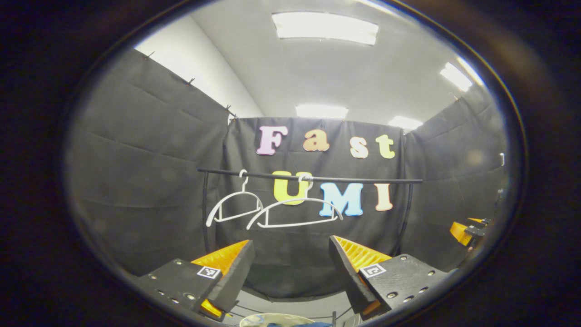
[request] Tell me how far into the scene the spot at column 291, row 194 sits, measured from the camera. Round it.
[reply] 1.2 m.
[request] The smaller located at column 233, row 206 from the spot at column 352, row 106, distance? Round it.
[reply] 3.2 m.
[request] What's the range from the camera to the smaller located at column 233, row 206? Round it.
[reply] 1.1 m.
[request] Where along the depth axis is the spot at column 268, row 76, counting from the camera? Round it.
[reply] 2.2 m.
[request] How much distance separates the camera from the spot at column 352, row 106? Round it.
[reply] 2.9 m.
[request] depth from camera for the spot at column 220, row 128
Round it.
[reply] 1.3 m.
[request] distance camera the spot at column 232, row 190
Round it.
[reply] 1.2 m.
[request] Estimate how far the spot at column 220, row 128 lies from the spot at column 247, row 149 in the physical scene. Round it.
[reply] 0.4 m.
